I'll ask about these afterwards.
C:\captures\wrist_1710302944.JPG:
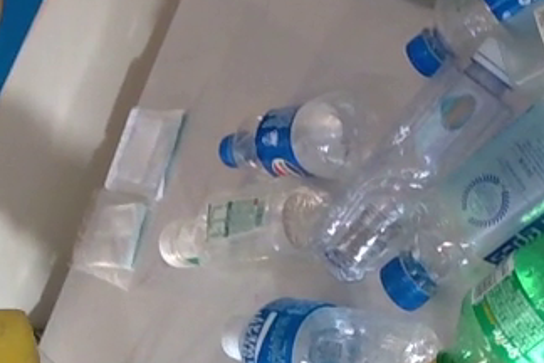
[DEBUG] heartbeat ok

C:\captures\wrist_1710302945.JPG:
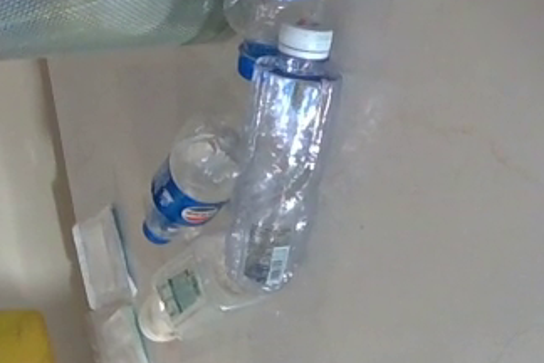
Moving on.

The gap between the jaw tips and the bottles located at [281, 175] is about 321 mm.
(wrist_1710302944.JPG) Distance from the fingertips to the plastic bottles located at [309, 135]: 379 mm.
